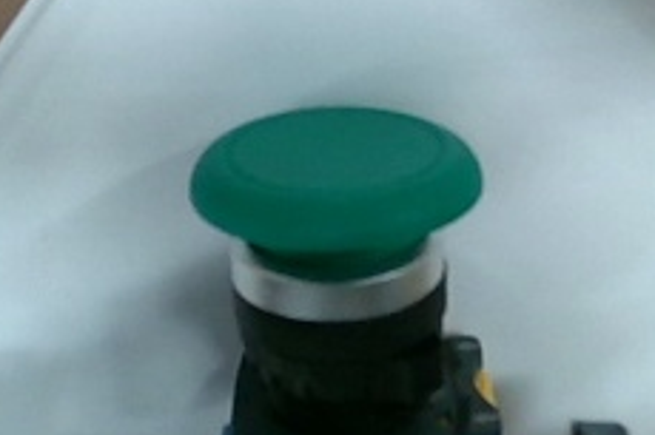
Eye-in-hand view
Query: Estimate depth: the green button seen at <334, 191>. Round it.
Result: 15 centimeters.
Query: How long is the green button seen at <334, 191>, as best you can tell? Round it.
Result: Somewhere around 4 centimeters.
